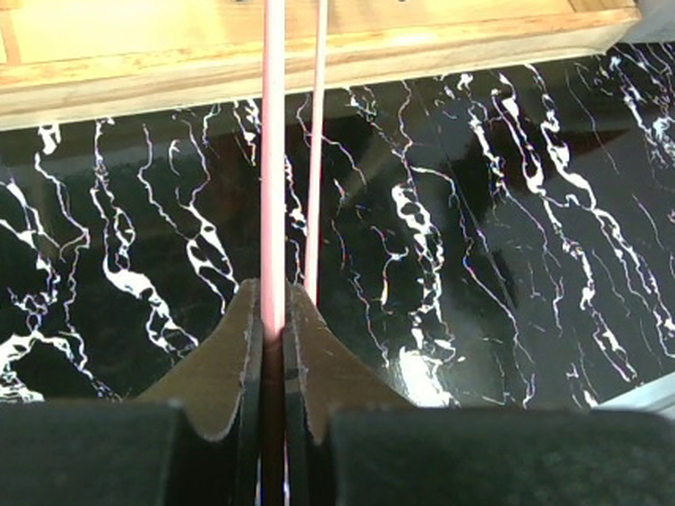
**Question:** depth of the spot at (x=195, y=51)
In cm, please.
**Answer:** The camera is 40.4 centimeters from the spot at (x=195, y=51).

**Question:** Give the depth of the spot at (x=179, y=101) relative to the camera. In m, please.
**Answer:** Roughly 0.437 meters from the viewpoint.

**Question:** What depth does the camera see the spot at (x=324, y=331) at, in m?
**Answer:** It's 0.110 meters away.

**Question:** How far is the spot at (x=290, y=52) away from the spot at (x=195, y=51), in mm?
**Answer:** The distance is about 71 millimeters.

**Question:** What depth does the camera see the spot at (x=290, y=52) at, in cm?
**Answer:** Its depth is about 43.9 centimeters.

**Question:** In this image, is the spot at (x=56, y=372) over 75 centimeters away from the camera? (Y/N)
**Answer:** N.

